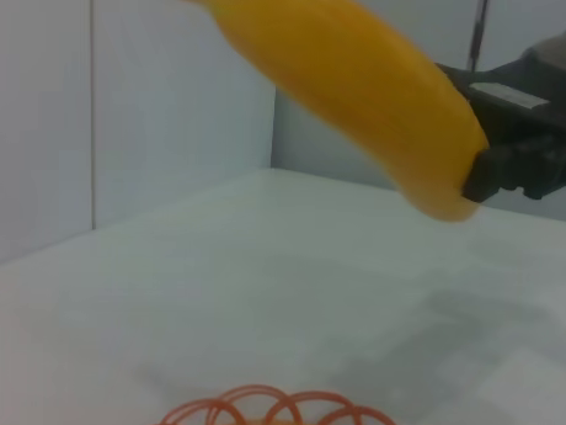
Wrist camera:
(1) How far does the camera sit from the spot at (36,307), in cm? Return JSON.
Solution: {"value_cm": 54.5}
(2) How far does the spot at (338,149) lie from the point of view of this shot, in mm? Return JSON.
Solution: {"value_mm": 1002}
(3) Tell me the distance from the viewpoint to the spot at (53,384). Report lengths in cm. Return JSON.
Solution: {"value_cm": 44.4}
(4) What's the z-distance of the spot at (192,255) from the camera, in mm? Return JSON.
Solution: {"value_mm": 675}
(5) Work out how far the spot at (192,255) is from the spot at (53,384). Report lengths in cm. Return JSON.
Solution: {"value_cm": 24.6}
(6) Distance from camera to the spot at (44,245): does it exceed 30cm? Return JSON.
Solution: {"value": true}
